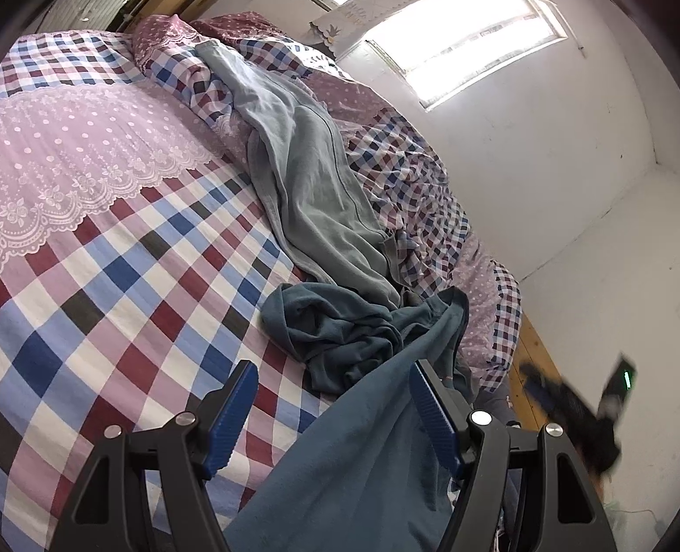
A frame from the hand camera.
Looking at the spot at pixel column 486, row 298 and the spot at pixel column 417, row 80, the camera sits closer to the spot at pixel column 486, row 298.
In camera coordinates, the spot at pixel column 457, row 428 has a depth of 0.065 m.
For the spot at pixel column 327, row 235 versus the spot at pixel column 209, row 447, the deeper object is the spot at pixel column 327, row 235.
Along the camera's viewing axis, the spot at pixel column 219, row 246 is 0.260 m out.
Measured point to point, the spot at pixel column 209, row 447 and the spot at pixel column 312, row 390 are 0.199 m apart.
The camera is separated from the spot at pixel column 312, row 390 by 0.246 m.
